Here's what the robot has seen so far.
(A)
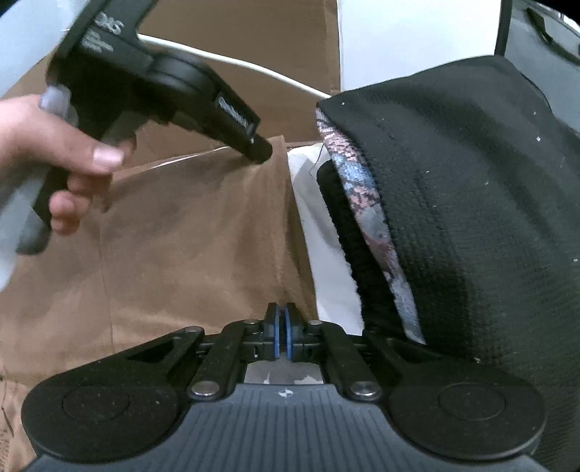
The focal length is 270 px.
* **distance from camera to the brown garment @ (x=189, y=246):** 19.0 centimetres
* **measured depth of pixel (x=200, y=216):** 20.5 centimetres
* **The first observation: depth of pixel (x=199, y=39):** 18.7 centimetres
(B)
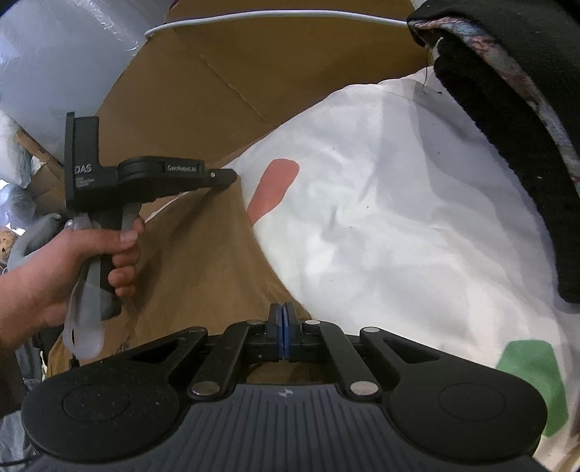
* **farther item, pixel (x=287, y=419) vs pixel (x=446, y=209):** pixel (x=446, y=209)
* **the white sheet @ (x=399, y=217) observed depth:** 14.4 centimetres
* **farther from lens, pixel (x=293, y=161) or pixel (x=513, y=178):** pixel (x=293, y=161)
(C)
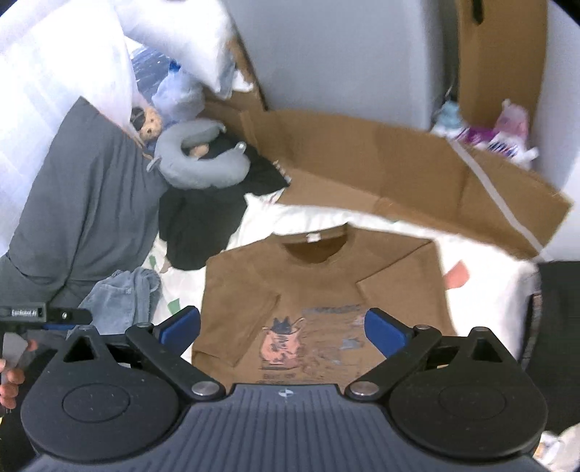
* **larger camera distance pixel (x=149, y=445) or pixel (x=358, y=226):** pixel (x=358, y=226)
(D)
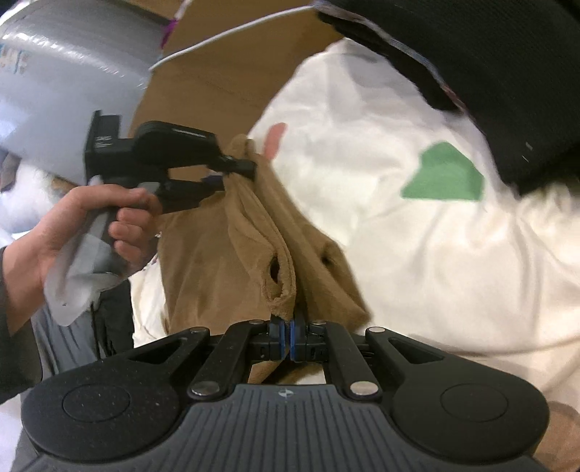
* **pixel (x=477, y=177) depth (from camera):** 10.8 centimetres
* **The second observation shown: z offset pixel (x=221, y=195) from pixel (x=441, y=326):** 17.1 centimetres
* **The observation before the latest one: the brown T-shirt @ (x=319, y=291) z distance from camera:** 56.7 centimetres
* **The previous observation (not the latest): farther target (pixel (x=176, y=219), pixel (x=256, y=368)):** pixel (x=176, y=219)
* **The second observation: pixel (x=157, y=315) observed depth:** 23.0 centimetres
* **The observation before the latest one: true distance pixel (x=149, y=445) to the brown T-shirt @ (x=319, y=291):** 54.2 centimetres
